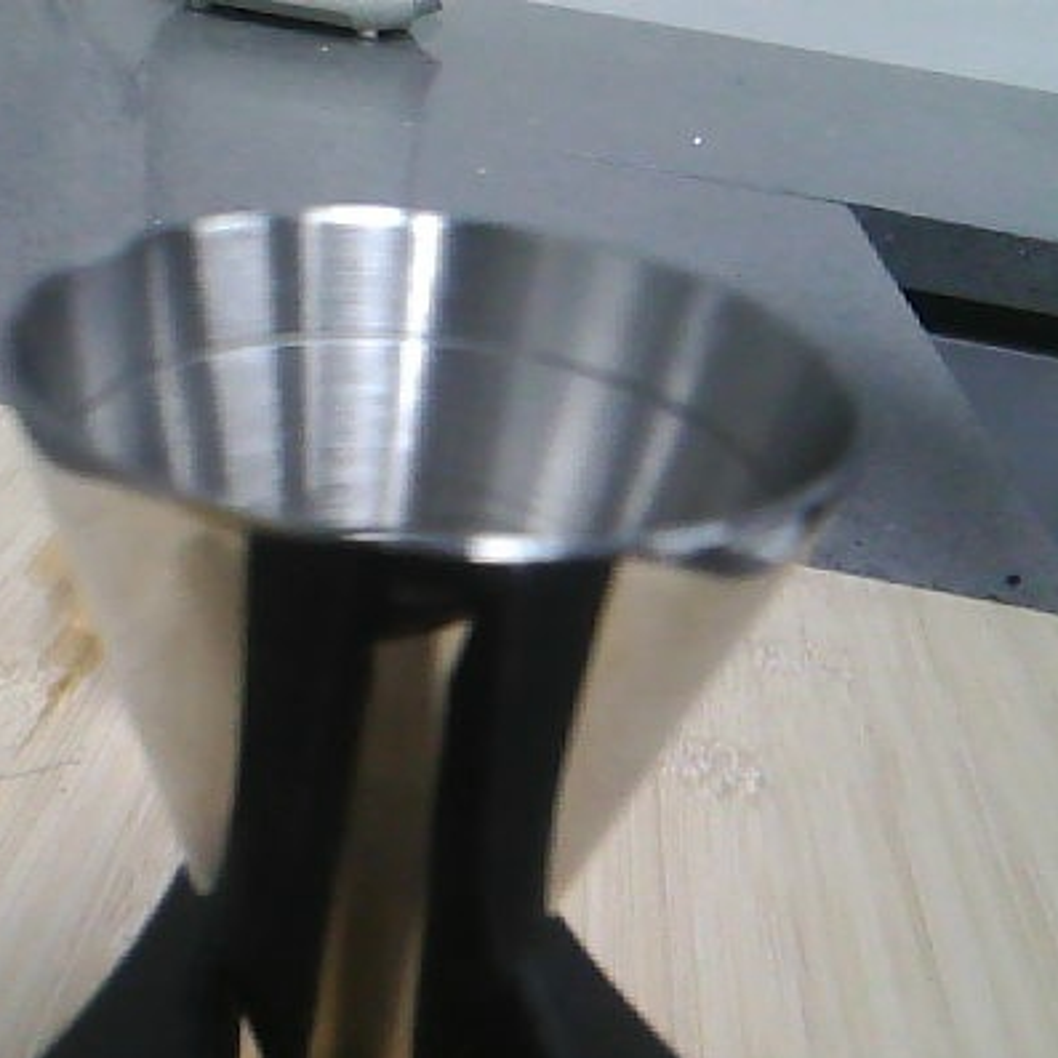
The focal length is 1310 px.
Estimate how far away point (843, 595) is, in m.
0.296
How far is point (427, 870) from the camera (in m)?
0.071
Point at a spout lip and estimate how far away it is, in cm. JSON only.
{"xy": [134, 326], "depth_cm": 8.6}
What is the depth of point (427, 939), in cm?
7.7
